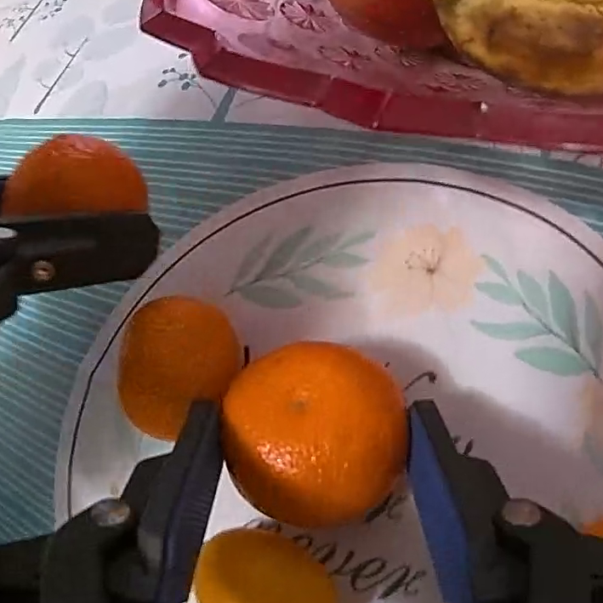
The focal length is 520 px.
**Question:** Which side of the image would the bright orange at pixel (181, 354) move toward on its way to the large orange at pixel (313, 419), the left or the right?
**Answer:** right

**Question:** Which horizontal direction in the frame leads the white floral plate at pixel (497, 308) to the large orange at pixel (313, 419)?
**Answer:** left

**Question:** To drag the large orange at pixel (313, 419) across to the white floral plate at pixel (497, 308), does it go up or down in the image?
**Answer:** up

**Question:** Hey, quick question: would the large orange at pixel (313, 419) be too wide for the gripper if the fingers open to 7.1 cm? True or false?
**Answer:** false

